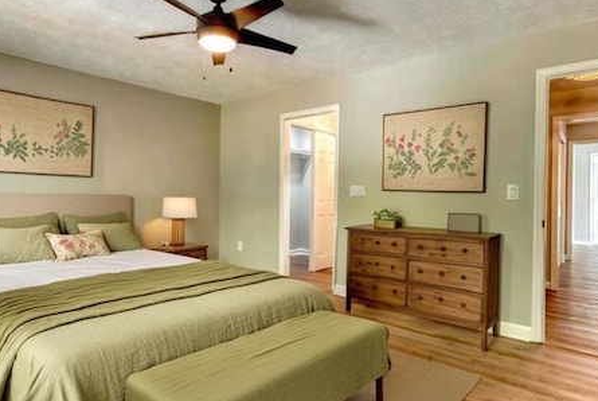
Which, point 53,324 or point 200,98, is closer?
point 53,324

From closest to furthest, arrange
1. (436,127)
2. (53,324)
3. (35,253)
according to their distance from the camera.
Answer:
(53,324) < (35,253) < (436,127)

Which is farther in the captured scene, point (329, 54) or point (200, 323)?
point (329, 54)

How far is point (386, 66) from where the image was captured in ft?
13.7

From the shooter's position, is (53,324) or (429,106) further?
(429,106)

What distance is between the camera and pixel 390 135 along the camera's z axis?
13.8ft

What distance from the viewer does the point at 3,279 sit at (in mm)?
2610

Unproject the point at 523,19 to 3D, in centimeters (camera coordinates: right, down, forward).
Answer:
(163, -133, 310)

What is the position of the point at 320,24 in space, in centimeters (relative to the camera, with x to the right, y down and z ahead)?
(16, -134, 314)

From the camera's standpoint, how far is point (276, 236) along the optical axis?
17.2 ft

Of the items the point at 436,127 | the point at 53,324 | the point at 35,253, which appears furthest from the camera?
the point at 436,127

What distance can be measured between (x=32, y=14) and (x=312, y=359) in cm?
303

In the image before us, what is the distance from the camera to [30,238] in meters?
3.29

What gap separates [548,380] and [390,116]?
2557 mm

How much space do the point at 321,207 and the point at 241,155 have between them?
1.60 meters

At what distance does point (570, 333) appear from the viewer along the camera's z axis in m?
3.62

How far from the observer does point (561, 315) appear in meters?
4.13

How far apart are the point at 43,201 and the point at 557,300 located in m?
5.48

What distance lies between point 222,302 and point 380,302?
1.92 m

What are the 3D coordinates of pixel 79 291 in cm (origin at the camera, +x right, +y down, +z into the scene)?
(-128, 53, 232)

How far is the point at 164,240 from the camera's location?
504cm

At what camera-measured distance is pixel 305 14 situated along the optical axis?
2929mm

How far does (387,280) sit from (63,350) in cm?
274
